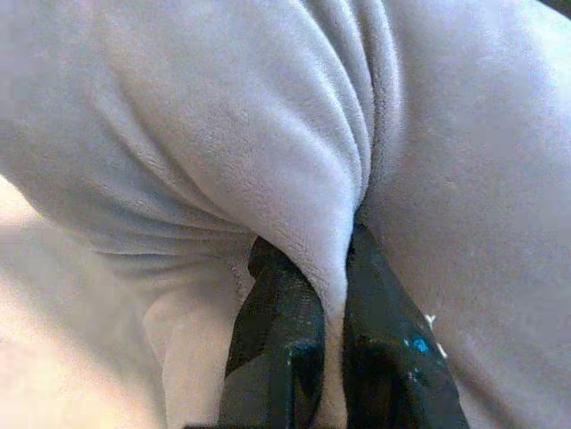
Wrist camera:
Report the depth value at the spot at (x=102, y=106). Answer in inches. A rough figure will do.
I'd estimate 3 in.
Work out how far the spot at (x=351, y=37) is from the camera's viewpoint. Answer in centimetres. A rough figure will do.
I'd say 8 cm.
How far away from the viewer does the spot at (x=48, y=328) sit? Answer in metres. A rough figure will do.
It's 0.25 m away.
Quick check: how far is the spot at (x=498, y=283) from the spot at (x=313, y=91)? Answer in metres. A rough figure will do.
The distance is about 0.06 m.
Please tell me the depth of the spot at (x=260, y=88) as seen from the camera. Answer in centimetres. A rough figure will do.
Maybe 7 cm.
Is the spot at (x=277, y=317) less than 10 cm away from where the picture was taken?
Yes
